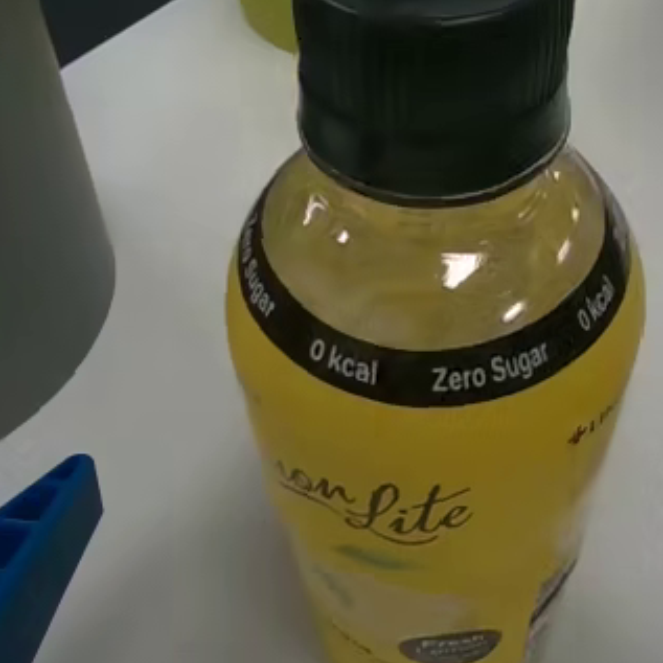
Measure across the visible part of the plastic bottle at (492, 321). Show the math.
Actual span ≈ 5.7 cm
Edges: (231, 267), (636, 351)
Span in pixels = √((636 - 231)² + (351 - 267)²) = 414 px
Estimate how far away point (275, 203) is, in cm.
11.0
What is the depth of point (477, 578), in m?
0.132
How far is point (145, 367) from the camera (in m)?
0.300
